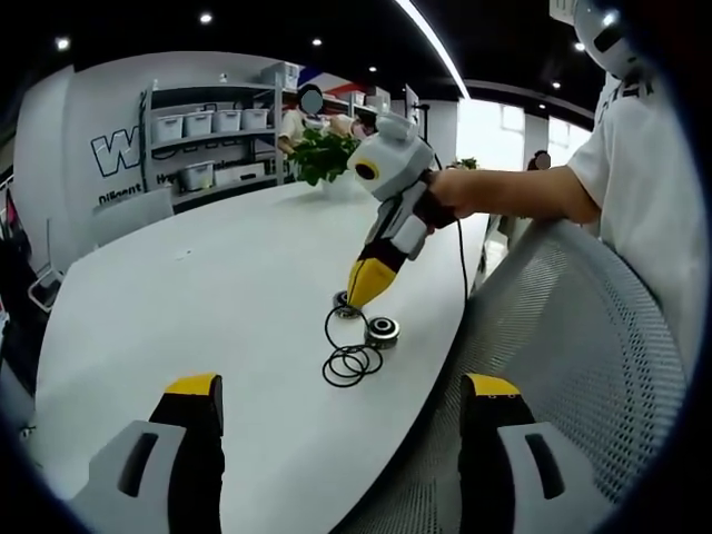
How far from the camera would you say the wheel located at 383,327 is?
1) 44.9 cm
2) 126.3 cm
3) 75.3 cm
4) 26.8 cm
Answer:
4) 26.8 cm
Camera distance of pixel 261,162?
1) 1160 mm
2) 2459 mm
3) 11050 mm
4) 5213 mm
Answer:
2) 2459 mm
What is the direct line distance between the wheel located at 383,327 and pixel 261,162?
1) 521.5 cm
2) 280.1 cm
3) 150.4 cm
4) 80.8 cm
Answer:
2) 280.1 cm
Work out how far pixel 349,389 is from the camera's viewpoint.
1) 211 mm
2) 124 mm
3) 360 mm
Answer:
1) 211 mm
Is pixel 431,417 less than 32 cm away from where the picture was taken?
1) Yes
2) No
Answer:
1) Yes
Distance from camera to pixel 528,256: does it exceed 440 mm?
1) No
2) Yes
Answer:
1) No
